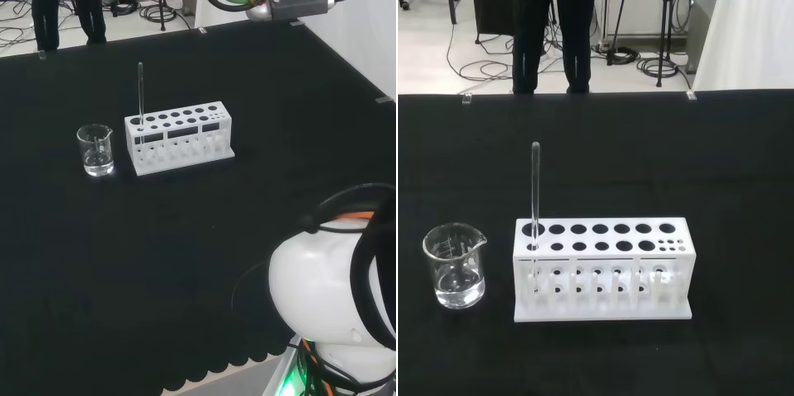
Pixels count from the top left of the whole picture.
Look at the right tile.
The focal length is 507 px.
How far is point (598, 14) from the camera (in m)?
3.19
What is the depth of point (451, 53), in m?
3.11
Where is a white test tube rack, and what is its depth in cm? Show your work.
Pixel: (602, 269)
Edge pixels: (514, 270), (692, 268)
Apparent size = sqrt((692 - 514)^2 + (270 - 268)^2) = 178 px
Physical size ≈ 22.7 cm
Distance = focal length * physical size / apparent size = 507 * 22.7 / 178 = 64.7 cm
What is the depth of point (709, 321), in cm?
66.3
